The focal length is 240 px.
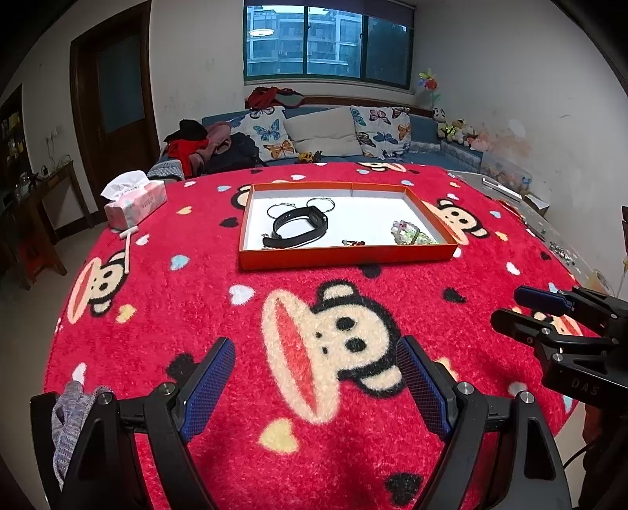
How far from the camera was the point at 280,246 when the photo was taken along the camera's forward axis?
30.7 cm

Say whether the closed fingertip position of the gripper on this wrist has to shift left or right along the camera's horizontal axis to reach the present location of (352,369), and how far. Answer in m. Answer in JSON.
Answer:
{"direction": "right", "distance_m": 0.034}

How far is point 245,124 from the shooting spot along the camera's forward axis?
58.45 inches

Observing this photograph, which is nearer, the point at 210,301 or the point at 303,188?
the point at 210,301

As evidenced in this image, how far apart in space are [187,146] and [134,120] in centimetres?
103.1

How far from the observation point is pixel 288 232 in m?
0.34

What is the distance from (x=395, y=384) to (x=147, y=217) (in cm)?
50.3

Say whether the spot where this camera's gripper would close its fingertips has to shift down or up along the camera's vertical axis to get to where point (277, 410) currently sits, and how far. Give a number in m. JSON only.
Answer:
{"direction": "down", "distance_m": 0.077}

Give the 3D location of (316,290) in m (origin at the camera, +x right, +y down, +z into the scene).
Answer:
(0.002, 0.020, 0.267)

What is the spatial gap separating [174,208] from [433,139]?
8.290 feet

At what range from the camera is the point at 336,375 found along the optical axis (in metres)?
0.20

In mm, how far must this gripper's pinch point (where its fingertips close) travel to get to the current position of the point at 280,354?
93

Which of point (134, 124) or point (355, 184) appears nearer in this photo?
point (355, 184)

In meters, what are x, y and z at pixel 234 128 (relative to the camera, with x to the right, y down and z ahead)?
(-0.586, -1.043, 1.463)

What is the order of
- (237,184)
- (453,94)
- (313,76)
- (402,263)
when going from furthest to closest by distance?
(313,76)
(453,94)
(237,184)
(402,263)

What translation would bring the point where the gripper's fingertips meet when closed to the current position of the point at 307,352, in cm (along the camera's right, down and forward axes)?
(-0.7, 3.8, 8.0)

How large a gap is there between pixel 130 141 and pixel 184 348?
237.9cm

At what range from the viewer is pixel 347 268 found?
295mm

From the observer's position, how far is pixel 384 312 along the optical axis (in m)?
0.24

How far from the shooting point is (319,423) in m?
0.16

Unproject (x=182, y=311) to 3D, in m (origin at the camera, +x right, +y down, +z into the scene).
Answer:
(-0.148, 0.044, 0.238)

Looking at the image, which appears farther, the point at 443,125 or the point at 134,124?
the point at 443,125

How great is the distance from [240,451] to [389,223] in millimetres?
366

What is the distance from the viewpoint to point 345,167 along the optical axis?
56.1 cm

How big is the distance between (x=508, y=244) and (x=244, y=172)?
0.60 metres

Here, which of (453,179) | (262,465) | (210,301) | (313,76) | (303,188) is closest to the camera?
(262,465)

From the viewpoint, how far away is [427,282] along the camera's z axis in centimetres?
28.7
